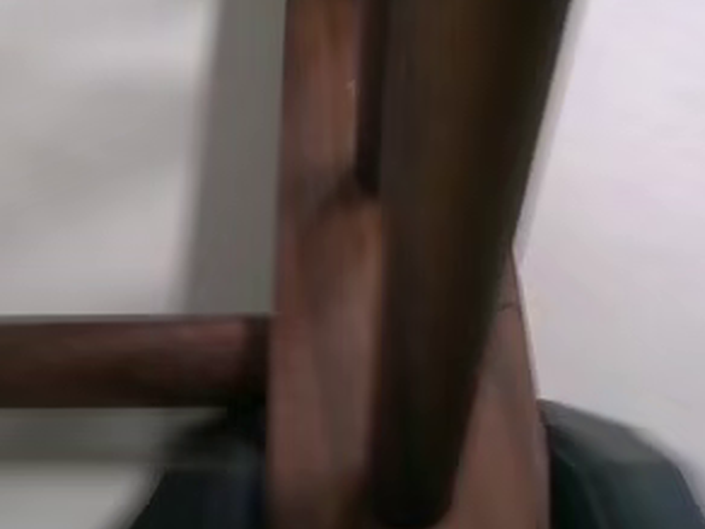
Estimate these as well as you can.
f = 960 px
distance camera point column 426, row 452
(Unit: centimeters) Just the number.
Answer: 6.9
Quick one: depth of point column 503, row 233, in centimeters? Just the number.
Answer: 5.5
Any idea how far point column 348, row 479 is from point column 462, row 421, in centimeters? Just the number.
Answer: 1.6
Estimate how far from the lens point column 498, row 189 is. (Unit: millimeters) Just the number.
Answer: 52
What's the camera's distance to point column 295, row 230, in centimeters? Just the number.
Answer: 9.9
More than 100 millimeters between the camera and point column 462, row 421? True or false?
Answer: false
